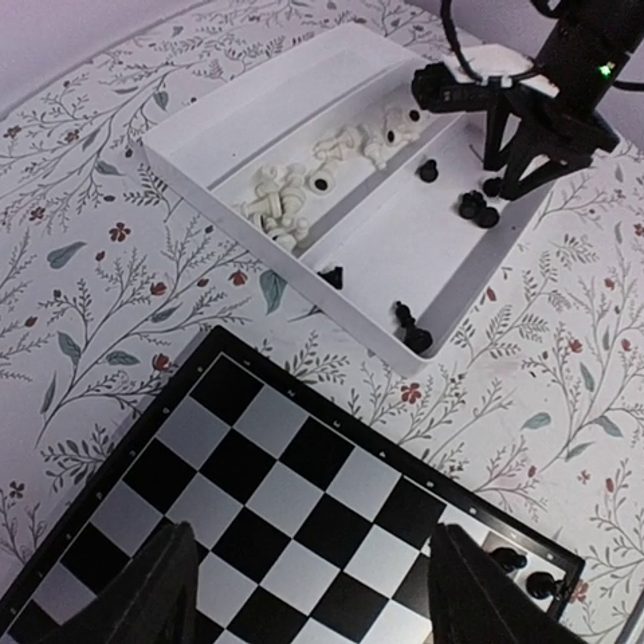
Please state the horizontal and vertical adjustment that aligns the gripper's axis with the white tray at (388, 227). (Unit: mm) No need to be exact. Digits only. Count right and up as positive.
(56, 3)
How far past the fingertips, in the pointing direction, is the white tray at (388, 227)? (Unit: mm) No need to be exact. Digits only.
269
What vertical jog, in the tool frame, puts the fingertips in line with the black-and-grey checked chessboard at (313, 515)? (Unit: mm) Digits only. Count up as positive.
-111
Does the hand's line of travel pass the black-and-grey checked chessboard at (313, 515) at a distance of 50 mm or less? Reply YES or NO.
NO
